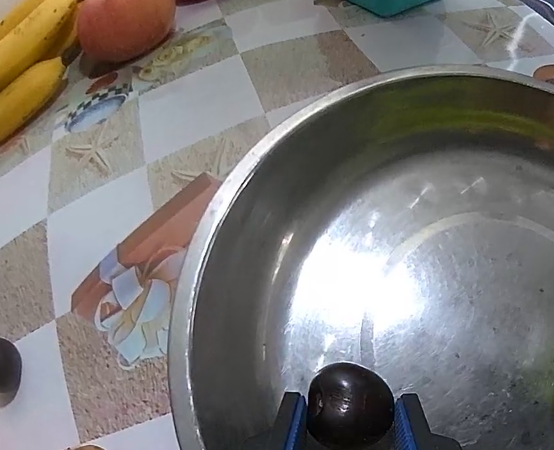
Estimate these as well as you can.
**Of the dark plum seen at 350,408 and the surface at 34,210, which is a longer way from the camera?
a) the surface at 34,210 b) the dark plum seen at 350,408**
a

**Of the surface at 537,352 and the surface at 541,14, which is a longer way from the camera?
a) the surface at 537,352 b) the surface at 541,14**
b

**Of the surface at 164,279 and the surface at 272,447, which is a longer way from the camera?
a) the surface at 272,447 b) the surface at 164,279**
b

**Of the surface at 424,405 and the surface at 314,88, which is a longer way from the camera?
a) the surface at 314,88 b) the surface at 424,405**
a

